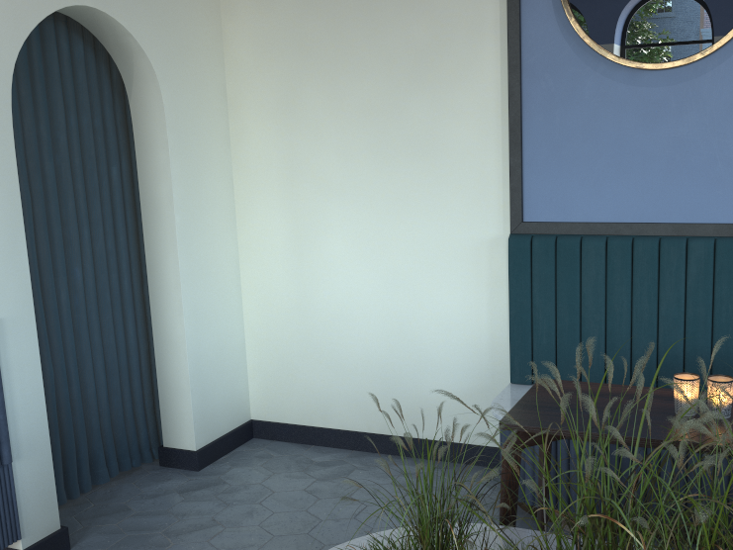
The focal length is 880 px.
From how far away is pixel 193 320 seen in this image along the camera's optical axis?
4361 millimetres

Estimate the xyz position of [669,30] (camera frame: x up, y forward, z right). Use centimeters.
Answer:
(100, 357, 124)

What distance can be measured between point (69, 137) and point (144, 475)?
1671mm

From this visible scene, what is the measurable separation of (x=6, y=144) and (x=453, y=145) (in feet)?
6.21

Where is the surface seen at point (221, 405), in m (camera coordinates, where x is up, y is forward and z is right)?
(-0.68, 4.59, -0.75)

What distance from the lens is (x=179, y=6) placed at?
13.8 ft

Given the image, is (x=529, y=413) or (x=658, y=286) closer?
(x=529, y=413)

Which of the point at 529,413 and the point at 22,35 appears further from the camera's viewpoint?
the point at 22,35

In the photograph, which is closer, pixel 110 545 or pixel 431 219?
pixel 110 545

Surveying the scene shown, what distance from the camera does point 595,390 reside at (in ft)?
9.58

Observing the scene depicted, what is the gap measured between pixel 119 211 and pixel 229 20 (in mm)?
1110

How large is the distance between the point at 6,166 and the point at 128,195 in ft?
3.38

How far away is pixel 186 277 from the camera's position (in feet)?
14.1

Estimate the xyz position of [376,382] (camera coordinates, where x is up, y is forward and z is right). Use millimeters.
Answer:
(-548, 4466, 51)

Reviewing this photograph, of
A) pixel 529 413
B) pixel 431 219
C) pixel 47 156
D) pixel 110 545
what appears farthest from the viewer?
pixel 431 219

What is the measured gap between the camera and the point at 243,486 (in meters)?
4.19

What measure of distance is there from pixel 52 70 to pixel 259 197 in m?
1.16

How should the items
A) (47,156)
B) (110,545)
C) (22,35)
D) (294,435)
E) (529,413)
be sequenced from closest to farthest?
(529,413) → (22,35) → (110,545) → (47,156) → (294,435)

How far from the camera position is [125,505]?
403cm

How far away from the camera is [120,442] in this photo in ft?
14.3

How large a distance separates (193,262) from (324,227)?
2.20 feet

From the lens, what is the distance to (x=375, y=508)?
12.6ft

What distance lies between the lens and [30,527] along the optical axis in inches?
136
